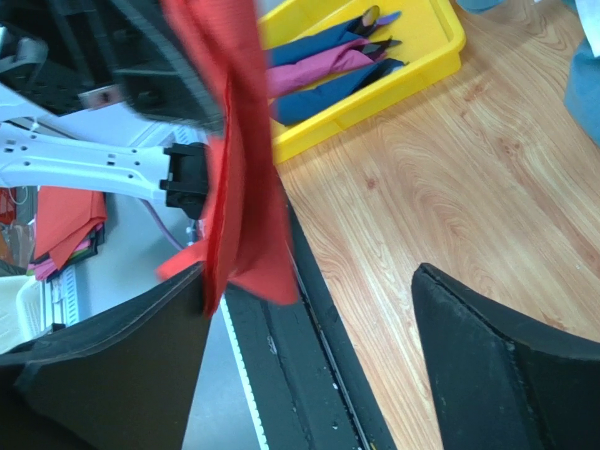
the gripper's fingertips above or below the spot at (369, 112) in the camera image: Below.
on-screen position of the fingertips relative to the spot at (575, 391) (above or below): Above.
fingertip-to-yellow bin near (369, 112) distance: 44 cm.
